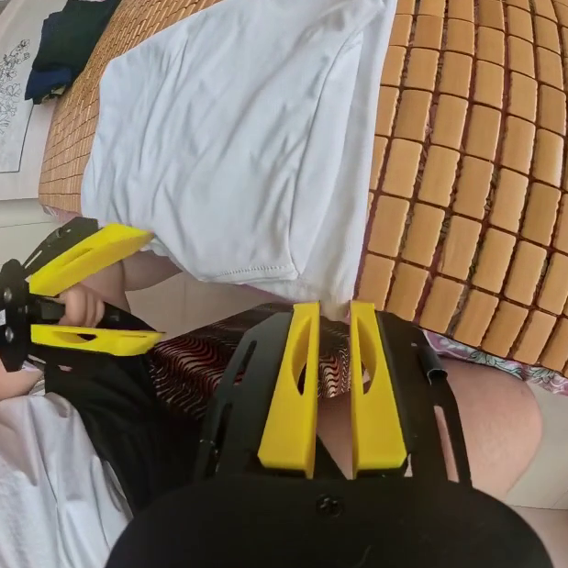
From the viewpoint of this photo, point 406,101 is 5.5 in away.
The distance from the camera to point 300,185 minus the distance to point 474,277 comes out to 1.8 in.
In terms of distance to the camera, between point 351,237 and point 117,417 the larger belongs to point 117,417.
Point 441,103 sits 5.0 in from the camera.
The camera sees point 177,298 at a depth of 46.1 in.
Point 300,185 lies at a distance from point 351,237 of about 2.1 in.
